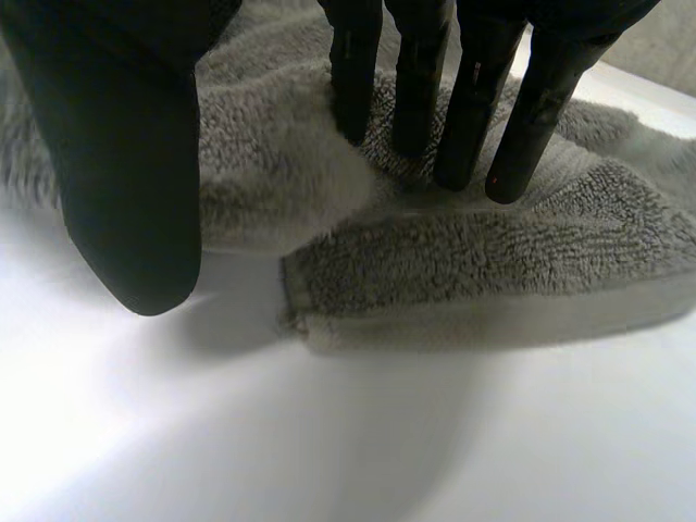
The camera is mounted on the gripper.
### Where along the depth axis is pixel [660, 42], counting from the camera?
Roughly 58.2 cm

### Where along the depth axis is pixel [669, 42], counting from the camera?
Roughly 57.5 cm

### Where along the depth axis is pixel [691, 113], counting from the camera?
Roughly 49.6 cm

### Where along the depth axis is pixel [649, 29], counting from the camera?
Roughly 58.6 cm

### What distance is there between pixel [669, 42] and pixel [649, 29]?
Roughly 3.2 cm

